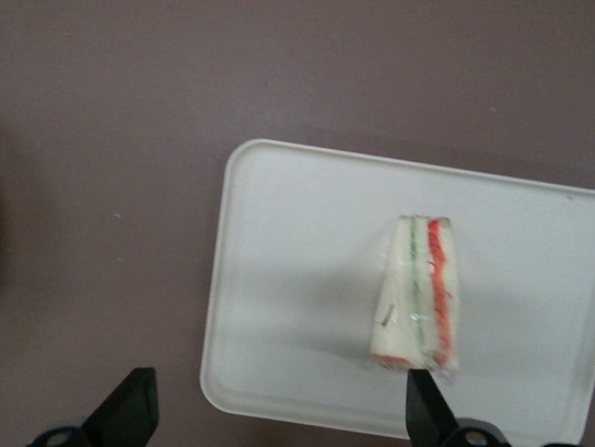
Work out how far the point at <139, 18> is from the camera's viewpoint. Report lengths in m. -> Looks like 0.402 meters.
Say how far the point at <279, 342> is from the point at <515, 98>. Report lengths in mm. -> Best guess: 320 millimeters.
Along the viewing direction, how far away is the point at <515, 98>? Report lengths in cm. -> 38.5 centimeters, roughly.
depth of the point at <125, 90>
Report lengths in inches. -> 16.0 inches.
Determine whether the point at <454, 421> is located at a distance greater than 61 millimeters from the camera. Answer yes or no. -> Yes.
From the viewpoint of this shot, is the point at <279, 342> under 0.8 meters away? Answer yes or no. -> Yes.
